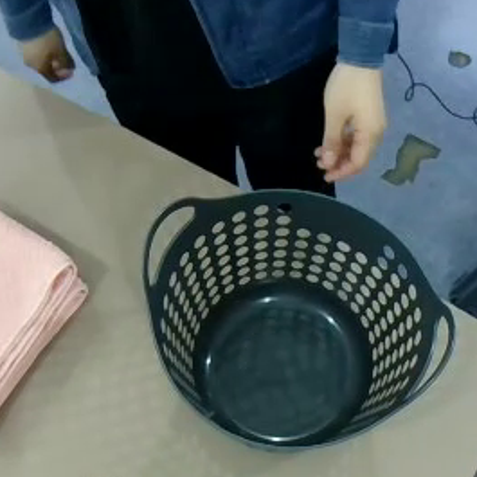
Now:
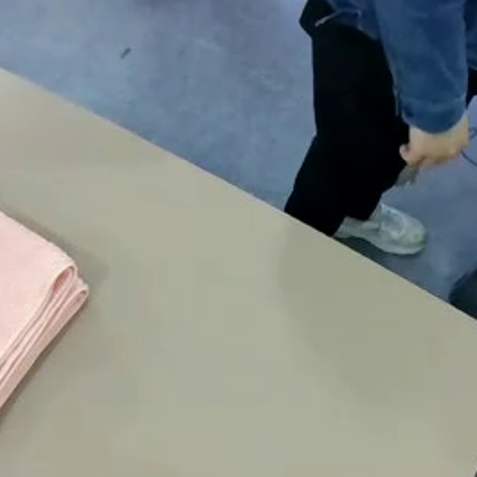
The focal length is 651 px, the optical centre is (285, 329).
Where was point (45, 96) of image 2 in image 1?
[44, 95]
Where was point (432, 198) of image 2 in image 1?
[433, 197]
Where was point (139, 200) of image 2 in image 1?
[138, 199]
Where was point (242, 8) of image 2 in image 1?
hidden
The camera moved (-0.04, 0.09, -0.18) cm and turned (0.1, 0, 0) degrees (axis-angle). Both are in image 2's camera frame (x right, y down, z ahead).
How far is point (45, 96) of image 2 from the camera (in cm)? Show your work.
Same point in image 1: (44, 95)
Lens distortion: too large to triangulate
Estimated depth ≈ 85.4 cm
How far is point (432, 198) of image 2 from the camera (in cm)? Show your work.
Same point in image 1: (433, 197)
Lens distortion: too large to triangulate
Estimated depth ≈ 185.7 cm
